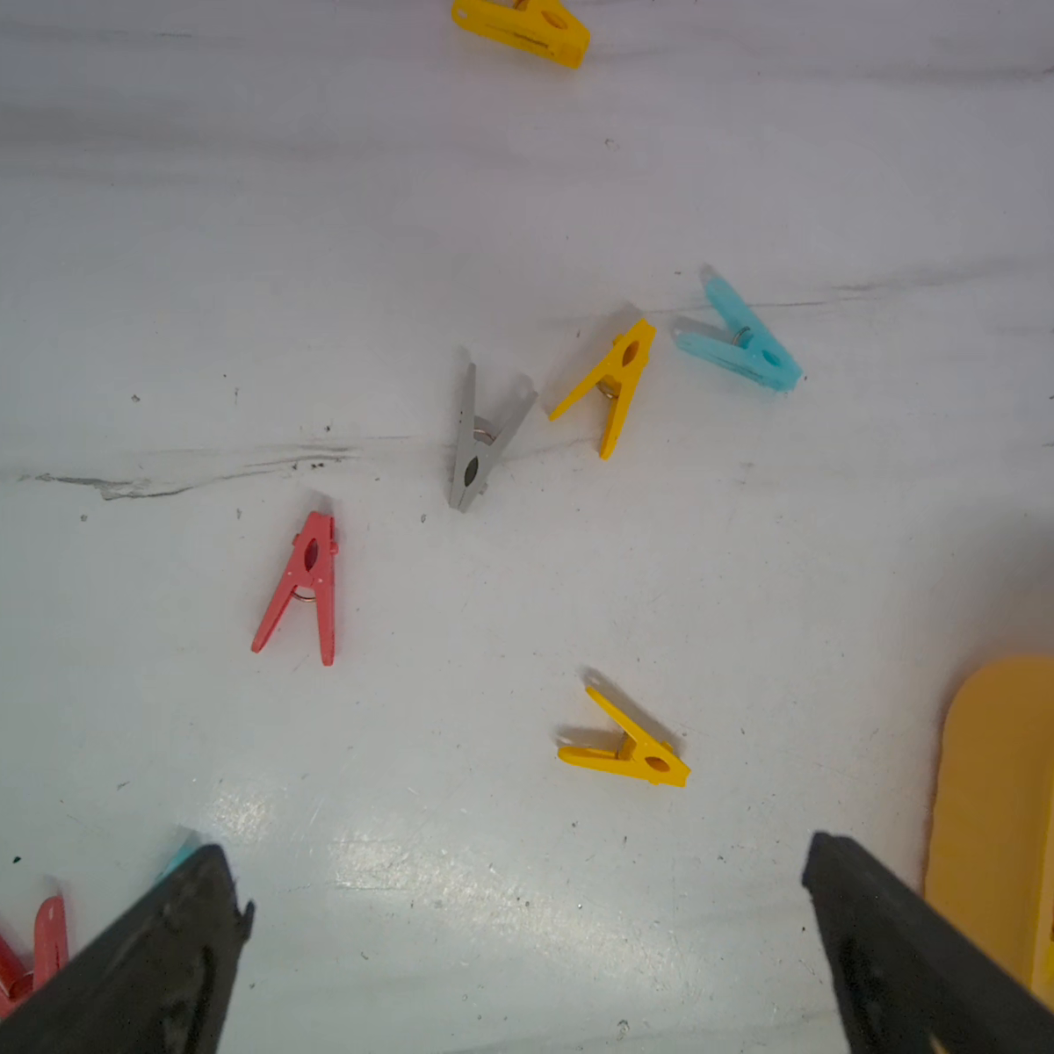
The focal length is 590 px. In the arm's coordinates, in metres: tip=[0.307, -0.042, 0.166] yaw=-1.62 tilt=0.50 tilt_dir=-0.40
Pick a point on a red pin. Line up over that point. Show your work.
Red pin: pixel (301, 590)
Where the gripper would land: (433, 655)
Error right in the picture ≈ -0.052 m
Error up in the picture ≈ 0.026 m
Picture right, in the arm's axes = (cos(yaw), sin(yaw)) = (cos(-1.62), sin(-1.62)) = (-0.049, -0.999)
Picture up, in the arm's axes = (-sin(yaw), cos(yaw)) = (0.999, -0.049)
Move = error right · picture right + error up · picture up = -0.052 · (-0.049, -0.999) + 0.026 · (0.999, -0.049) = (0.029, 0.051) m
Goal = tip + move = (0.307, -0.042) + (0.029, 0.051) = (0.336, 0.009) m
Distance to move = √(0.029² + 0.051²) = 0.059 m
Lined up to begin with (within 0.02 m)? 0.059 ≥ 0.02, so no
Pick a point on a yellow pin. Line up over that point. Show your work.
Yellow pin: pixel (609, 384)
Where the gripper would land: (433, 655)
Error right in the picture ≈ 0.074 m
Error up in the picture ≈ 0.106 m
Picture right, in the arm's axes = (cos(yaw), sin(yaw)) = (cos(-1.62), sin(-1.62)) = (-0.049, -0.999)
Picture up, in the arm's axes = (-sin(yaw), cos(yaw)) = (0.999, -0.049)
Move = error right · picture right + error up · picture up = 0.074 · (-0.049, -0.999) + 0.106 · (0.999, -0.049) = (0.102, -0.079) m
Goal = tip + move = (0.307, -0.042) + (0.102, -0.079) = (0.409, -0.121) m
Distance to move = √(0.102² + (-0.079)²) = 0.129 m
Lined up to begin with (within 0.02 m)? 0.129 ≥ 0.02, so no
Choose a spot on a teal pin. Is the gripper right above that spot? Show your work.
Teal pin: pixel (740, 335)
Where the gripper would land: (433, 655)
Error right in the picture ≈ 0.134 m
Error up in the picture ≈ 0.128 m
Picture right, in the arm's axes = (cos(yaw), sin(yaw)) = (cos(-1.62), sin(-1.62)) = (-0.049, -0.999)
Picture up, in the arm's axes = (-sin(yaw), cos(yaw)) = (0.999, -0.049)
Move = error right · picture right + error up · picture up = 0.134 · (-0.049, -0.999) + 0.128 · (0.999, -0.049) = (0.121, -0.140) m
Goal = tip + move = (0.307, -0.042) + (0.121, -0.140) = (0.428, -0.182) m
Distance to move = √(0.121² + (-0.140)²) = 0.185 m
Lined up (within 0.02 m)? 0.185 ≥ 0.02, so no
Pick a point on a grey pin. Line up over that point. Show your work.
Grey pin: pixel (481, 436)
Where the gripper would land: (433, 655)
Error right in the picture ≈ 0.020 m
Error up in the picture ≈ 0.085 m
Picture right, in the arm's axes = (cos(yaw), sin(yaw)) = (cos(-1.62), sin(-1.62)) = (-0.049, -0.999)
Picture up, in the arm's axes = (-sin(yaw), cos(yaw)) = (0.999, -0.049)
Move = error right · picture right + error up · picture up = 0.020 · (-0.049, -0.999) + 0.085 · (0.999, -0.049) = (0.084, -0.024) m
Goal = tip + move = (0.307, -0.042) + (0.084, -0.024) = (0.391, -0.066) m
Distance to move = √(0.084² + (-0.024)²) = 0.087 m
Lined up to begin with (within 0.02 m)? 0.087 ≥ 0.02, so no
